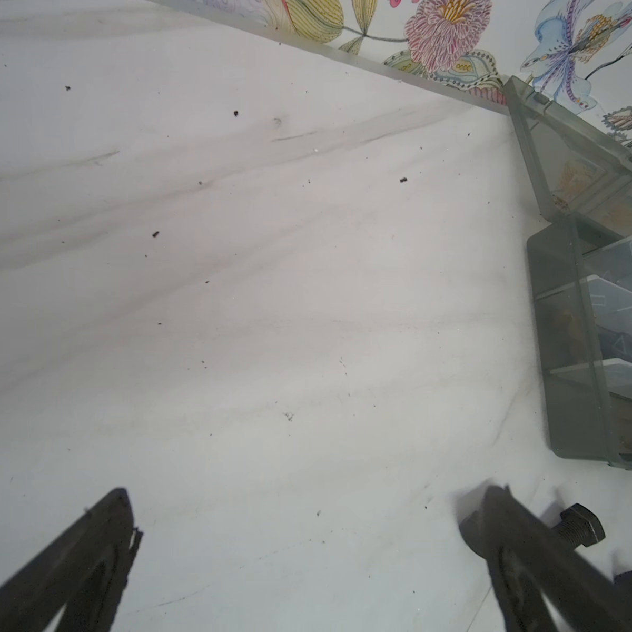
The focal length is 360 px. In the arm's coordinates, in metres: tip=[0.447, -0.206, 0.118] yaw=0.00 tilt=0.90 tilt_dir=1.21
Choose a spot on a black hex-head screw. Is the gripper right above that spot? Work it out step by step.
Black hex-head screw: pixel (578, 527)
Spot straight below the gripper: (227, 479)
Offset right in the picture ~ 0.244 m
Offset up in the picture ~ -0.036 m
Picture right, in the arm's axes = (cos(yaw), sin(yaw)) = (cos(0.00), sin(0.00)) = (1.000, 0.000)
Picture up, in the arm's axes = (-sin(yaw), cos(yaw)) = (0.000, 1.000)
Move = offset right * picture right + offset up * picture up = 0.244 * (1.000, 0.000) + (-0.036) * (0.000, 1.000) = (0.244, -0.036) m
Goal = tip + move = (0.447, -0.206) + (0.244, -0.036) = (0.691, -0.242) m
Distance to move = sqrt(0.244**2 + (-0.036)**2) = 0.247 m
Lined up (within 0.02 m)? 0.247 >= 0.02, so no
